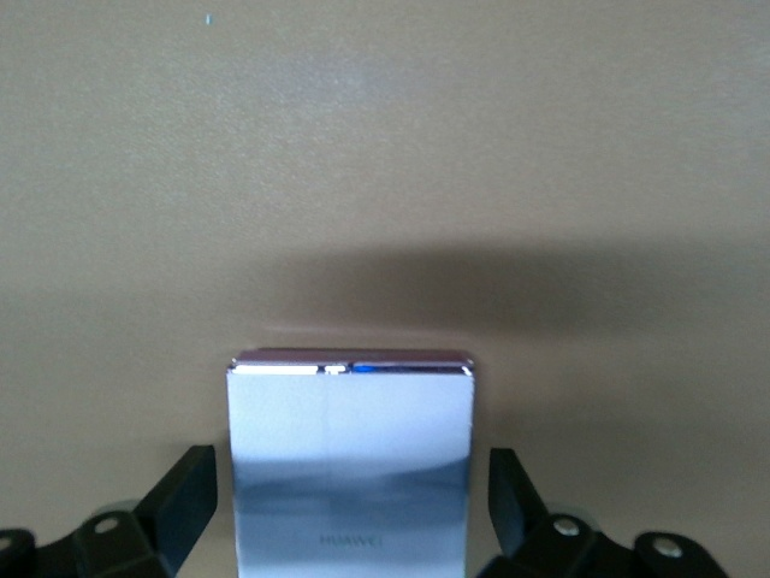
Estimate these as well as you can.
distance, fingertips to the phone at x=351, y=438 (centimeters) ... 3.1
